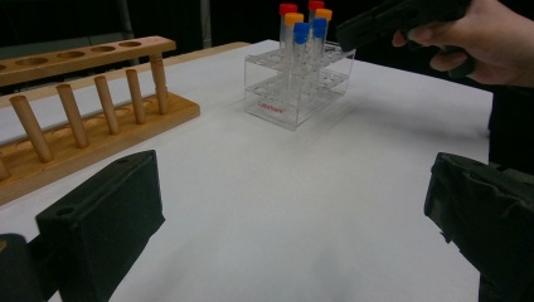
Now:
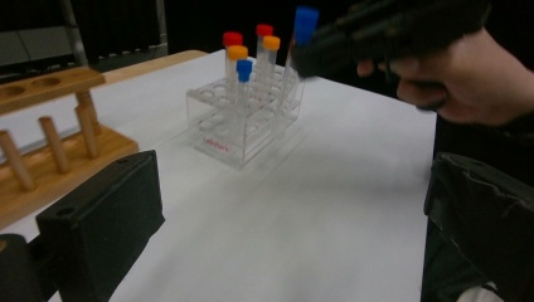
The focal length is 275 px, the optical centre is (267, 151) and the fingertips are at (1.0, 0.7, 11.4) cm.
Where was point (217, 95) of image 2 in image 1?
[273, 61]
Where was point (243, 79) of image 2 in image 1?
[300, 41]
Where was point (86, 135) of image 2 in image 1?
[159, 97]
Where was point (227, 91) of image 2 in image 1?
[282, 58]
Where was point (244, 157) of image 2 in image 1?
[298, 120]
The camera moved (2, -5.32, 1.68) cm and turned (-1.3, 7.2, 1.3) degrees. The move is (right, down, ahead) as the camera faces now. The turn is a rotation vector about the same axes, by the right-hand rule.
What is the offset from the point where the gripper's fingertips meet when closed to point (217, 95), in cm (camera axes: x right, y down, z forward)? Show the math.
In image 1: (273, 61)
Lens distortion: small
Without the rotation = (273, 61) rotated by (1.3, -7.2, -1.3) degrees = (236, 54)
Shift in y = 54 − 95 = -41 px
Pixels from centre = 54 − 151 = -97 px
Depth = (focal length × move down − pixels from centre × move ahead) ÷ shift = (275 × (-5.32) − (-97) × 1.68) ÷ (-41) = (-1463 − (-162.96)) ÷ (-41) = -1300.04 ÷ (-41) = 31.7 cm
Right of the camera = (x − centre x) × depth ÷ focal length = (217 − 267) × 31.7 ÷ 275 = -5.8 cm
Down from the camera = (y − centre y) × depth ÷ focal length = (95 − 151) × 31.7 ÷ 275 = -6.5 cm
Offset = (right, down, depth) − fingertips = (-5.8, -6.5, 31.7) − (1.0, 0.7, 11.4) = (-6.8, -7.2, 20.3) cm
Between the fingers? no
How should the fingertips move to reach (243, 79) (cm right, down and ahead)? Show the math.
In image 1: (300, 41)
Lens distortion: small
Without the rotation = (300, 41) rotated by (1.3, -7.2, -1.3) degrees = (263, 34)
Shift in y = 34 − 79 = -45 px
Pixels from centre = 34 − 151 = -117 px
Depth = (focal length × move down − pixels from centre × move ahead) ÷ shift = (275 × (-5.32) − (-117) × 1.68) ÷ (-45) = (-1463 − (-196.56)) ÷ (-45) = -1266.44 ÷ (-45) = 28.1 cm
Right of the camera = (x − centre x) × depth ÷ focal length = (243 − 267) × 28.1 ÷ 275 = -2.5 cm
Down from the camera = (y − centre y) × depth ÷ focal length = (79 − 151) × 28.1 ÷ 275 = -7.4 cm
Offset = (right, down, depth) − fingertips = (-2.5, -7.4, 28.1) − (1.0, 0.7, 11.4) = (-3.5, -8.1, 16.7) cm
Between the fingers? no
